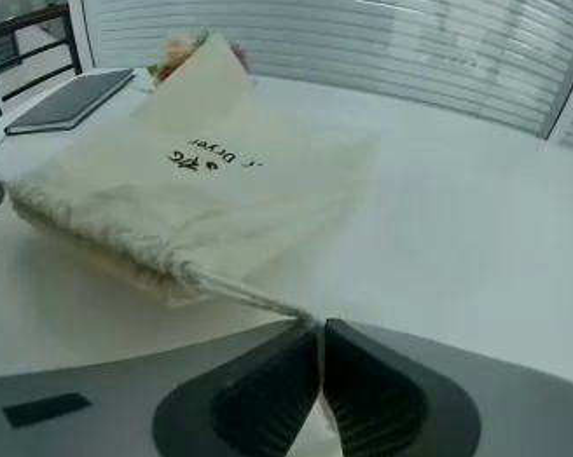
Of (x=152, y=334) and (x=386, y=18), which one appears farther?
(x=386, y=18)

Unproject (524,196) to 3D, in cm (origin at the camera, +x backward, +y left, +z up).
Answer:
(-23.6, -28.2, 3.1)

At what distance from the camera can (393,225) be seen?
0.207 metres

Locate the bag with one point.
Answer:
[203,184]

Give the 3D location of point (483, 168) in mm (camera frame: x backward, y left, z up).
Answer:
(-270, -248, 71)

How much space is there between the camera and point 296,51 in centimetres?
41.2

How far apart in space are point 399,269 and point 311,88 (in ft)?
1.180

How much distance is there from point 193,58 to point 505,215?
1.247ft

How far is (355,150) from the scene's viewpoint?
264mm

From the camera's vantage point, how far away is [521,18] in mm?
241

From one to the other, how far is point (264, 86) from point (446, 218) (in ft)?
1.189

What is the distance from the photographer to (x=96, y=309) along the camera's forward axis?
0.501 ft

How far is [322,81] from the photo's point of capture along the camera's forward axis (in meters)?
0.438

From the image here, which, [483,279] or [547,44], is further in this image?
[547,44]

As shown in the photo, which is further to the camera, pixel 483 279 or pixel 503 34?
pixel 503 34

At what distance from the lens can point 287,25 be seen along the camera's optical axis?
382 millimetres

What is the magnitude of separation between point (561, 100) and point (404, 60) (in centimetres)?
33.0

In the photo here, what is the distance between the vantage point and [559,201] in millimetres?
231
